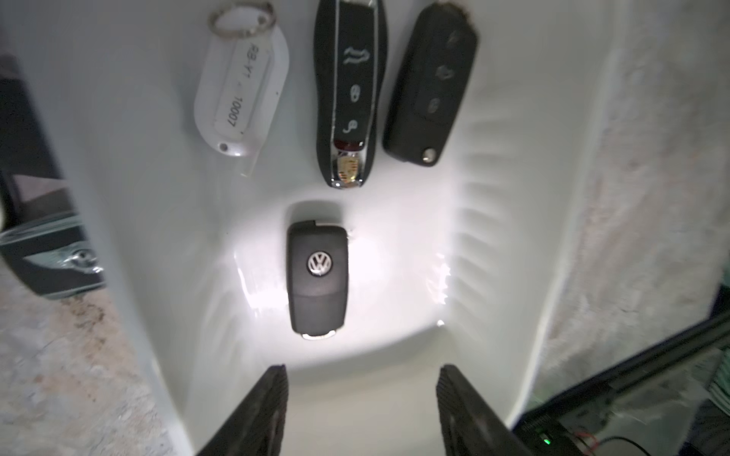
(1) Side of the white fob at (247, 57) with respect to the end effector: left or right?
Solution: left
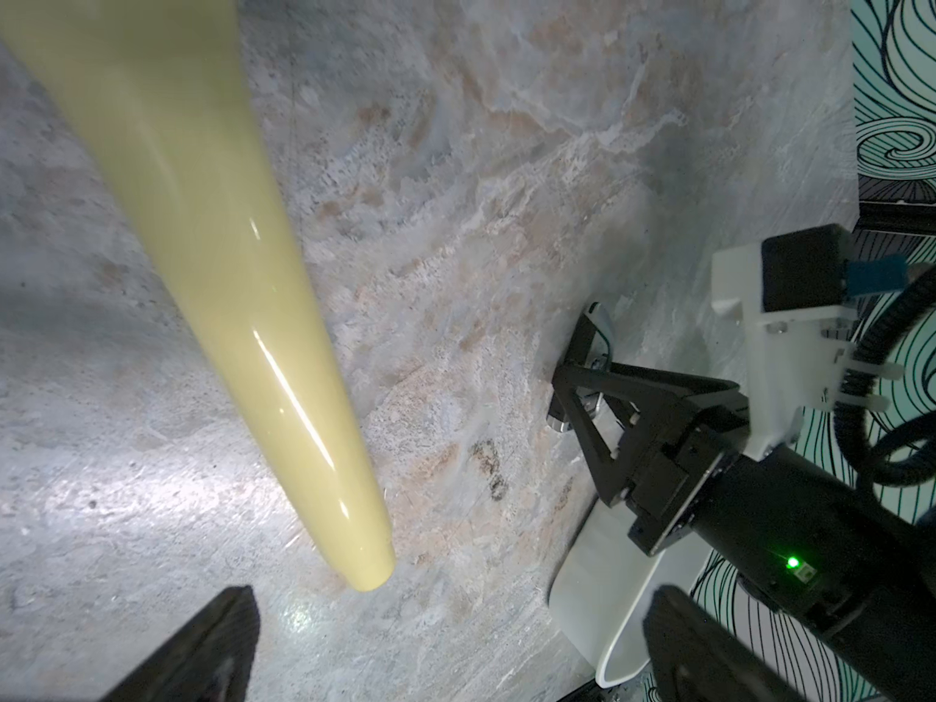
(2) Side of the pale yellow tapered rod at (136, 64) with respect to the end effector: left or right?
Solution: left
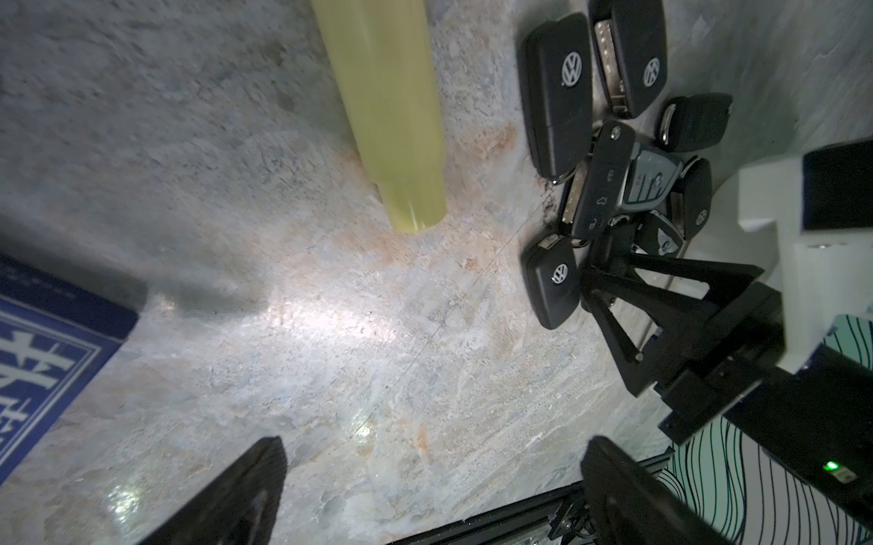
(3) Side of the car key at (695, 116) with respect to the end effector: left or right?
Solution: right
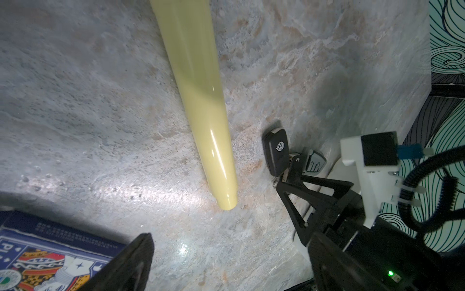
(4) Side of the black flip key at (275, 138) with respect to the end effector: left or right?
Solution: right
